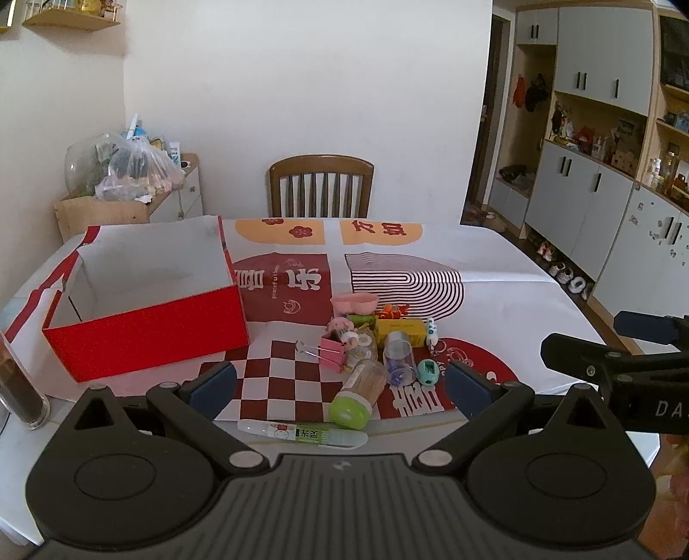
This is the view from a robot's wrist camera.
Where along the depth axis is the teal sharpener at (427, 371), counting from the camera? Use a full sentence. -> Seen from the camera, the teal sharpener at (427, 371) lies at a depth of 15.7 inches.
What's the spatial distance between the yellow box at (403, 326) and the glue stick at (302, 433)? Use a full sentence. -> Measured point to point, the yellow box at (403, 326) and the glue stick at (302, 433) are 8.2 inches apart.
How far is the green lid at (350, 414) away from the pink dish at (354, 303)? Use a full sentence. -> The real-world distance between the green lid at (350, 414) and the pink dish at (354, 303) is approximately 7.6 inches.
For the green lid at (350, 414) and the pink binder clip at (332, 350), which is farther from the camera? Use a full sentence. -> Comparing how far the green lid at (350, 414) and the pink binder clip at (332, 350) are from the camera, the farther is the pink binder clip.
